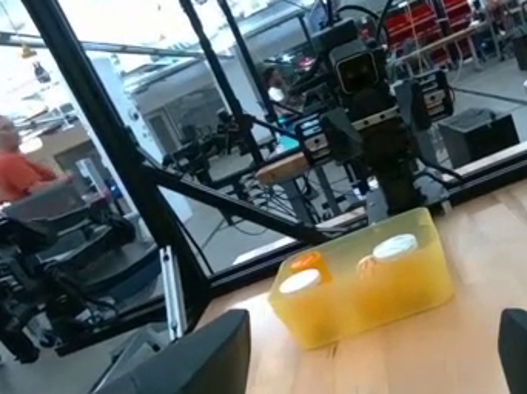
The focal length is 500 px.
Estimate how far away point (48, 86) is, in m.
4.65
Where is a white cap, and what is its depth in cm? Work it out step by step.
Location: (398, 245)
Edge pixels: (374, 258), (414, 238)
Apparent size = √((414 − 374)² + (258 − 238)²) = 45 px
Physical size ≈ 4.5 cm
Depth = focal length × physical size / apparent size = 500 × 4.5 / 45 = 50.0 cm
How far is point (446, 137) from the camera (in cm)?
281.6
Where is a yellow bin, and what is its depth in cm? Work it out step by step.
Location: (381, 280)
Edge pixels: (274, 310), (443, 251)
Apparent size = √((443 − 274)² + (310 − 251)²) = 179 px
Physical size ≈ 17.8 cm
Depth = focal length × physical size / apparent size = 500 × 17.8 / 179 = 49.7 cm
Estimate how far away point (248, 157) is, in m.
2.49
